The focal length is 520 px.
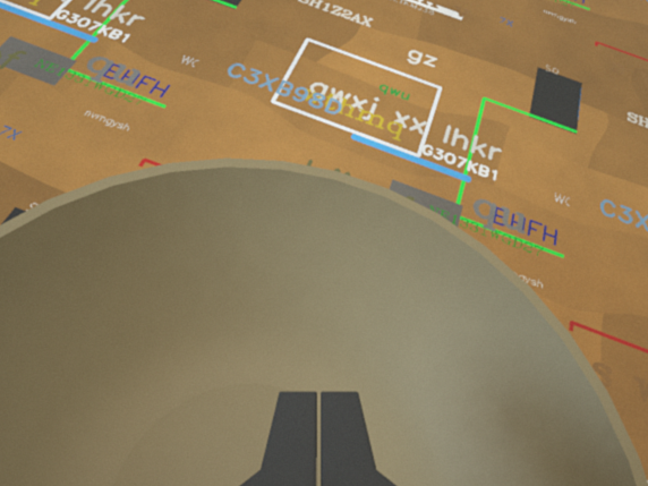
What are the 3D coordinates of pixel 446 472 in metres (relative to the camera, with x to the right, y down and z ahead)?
(0.034, 0.064, 0.144)

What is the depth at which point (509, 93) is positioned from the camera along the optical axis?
0.240 meters

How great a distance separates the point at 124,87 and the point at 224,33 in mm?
53

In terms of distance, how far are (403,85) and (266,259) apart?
4.75 inches

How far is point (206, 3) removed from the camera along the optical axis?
237 millimetres

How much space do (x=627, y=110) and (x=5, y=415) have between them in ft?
0.902

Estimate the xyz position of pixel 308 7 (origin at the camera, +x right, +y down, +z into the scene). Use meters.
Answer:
(-0.007, -0.113, 0.247)

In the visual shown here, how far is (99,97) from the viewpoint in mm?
201

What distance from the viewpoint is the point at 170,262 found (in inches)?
5.79

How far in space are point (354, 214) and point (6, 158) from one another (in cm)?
12.8

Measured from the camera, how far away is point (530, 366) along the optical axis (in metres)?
0.136

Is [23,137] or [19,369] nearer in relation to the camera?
[19,369]

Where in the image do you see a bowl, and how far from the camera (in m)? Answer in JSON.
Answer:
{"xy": [195, 340], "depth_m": 0.154}

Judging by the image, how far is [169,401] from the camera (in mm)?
147

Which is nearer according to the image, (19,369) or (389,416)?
(19,369)

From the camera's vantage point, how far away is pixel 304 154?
8.02 inches

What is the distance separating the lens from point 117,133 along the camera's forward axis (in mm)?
194

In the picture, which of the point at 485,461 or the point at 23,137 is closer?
the point at 485,461
